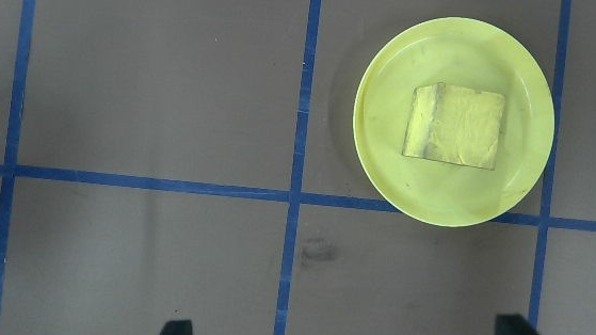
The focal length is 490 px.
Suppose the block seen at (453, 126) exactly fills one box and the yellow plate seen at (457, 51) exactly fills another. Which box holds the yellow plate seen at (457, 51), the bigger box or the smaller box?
the bigger box
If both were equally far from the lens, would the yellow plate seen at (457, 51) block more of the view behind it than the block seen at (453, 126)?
yes
